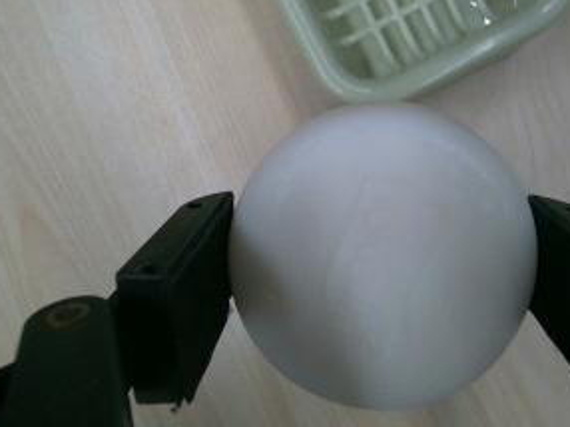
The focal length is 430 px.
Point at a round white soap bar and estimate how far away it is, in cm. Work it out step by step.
Pixel: (383, 242)
Endpoints: (230, 256), (535, 256)
Size in pixels = 535 - 230 = 305 px
Physical size: about 5.5 cm
Distance from the camera = focal length * physical size / size in pixels = 430 * 5.5 / 305 = 7.8 cm
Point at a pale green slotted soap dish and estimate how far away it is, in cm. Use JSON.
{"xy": [407, 14], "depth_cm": 14.6}
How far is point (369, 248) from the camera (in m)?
0.072
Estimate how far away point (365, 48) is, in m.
0.147
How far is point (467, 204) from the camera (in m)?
0.072
